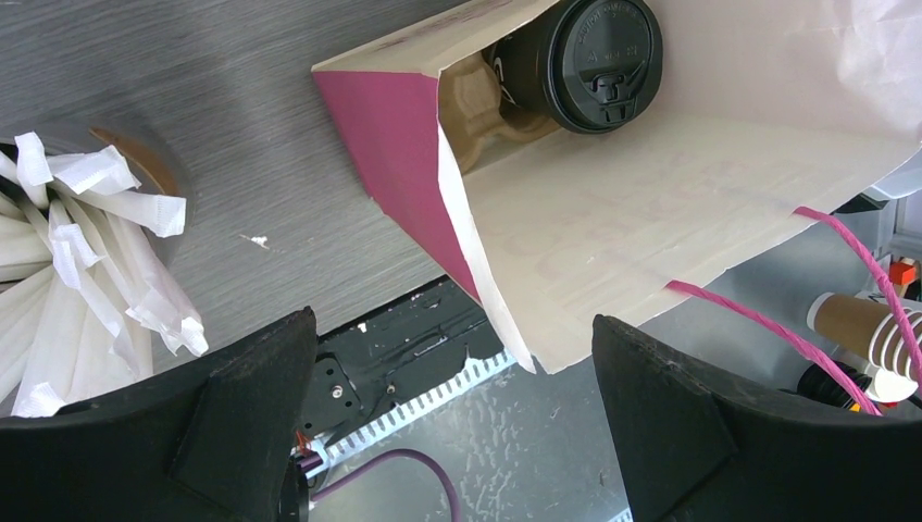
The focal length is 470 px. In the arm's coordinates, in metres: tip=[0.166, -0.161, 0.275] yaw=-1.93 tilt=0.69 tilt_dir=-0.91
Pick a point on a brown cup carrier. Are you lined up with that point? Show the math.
Brown cup carrier: at (478, 119)
Spot straight below the gripper: (329, 197)
Error right in the picture ≈ 0.122 m
Error up in the picture ≈ 0.062 m
Picture right, in the arm's axes = (cos(yaw), sin(yaw)) = (cos(-1.93), sin(-1.93)) = (-0.352, -0.936)
Picture up, in the arm's axes = (-sin(yaw), cos(yaw)) = (0.936, -0.352)
Move = error right · picture right + error up · picture up = 0.122 · (-0.352, -0.936) + 0.062 · (0.936, -0.352) = (0.015, -0.136) m
New position = tip + move = (0.166, -0.161) + (0.015, -0.136) = (0.181, -0.297) m
Distance to move = √(0.015² + (-0.136)²) = 0.137 m
Lined up (within 0.02 m)? 0.137 ≥ 0.02, so no
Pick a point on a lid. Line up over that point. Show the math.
Lid: at (606, 57)
Spot straight below the gripper: (329, 197)
Error right in the picture ≈ 0.161 m
Error up in the picture ≈ 0.100 m
Picture right, in the arm's axes = (cos(yaw), sin(yaw)) = (cos(-1.93), sin(-1.93)) = (-0.352, -0.936)
Picture up, in the arm's axes = (-sin(yaw), cos(yaw)) = (0.936, -0.352)
Move = error right · picture right + error up · picture up = 0.161 · (-0.352, -0.936) + 0.100 · (0.936, -0.352) = (0.037, -0.186) m
New position = tip + move = (0.166, -0.161) + (0.037, -0.186) = (0.203, -0.347) m
Distance to move = √(0.037² + (-0.186)²) = 0.190 m
Lined up before the move (within 0.02 m)? 0.190 ≥ 0.02, so no
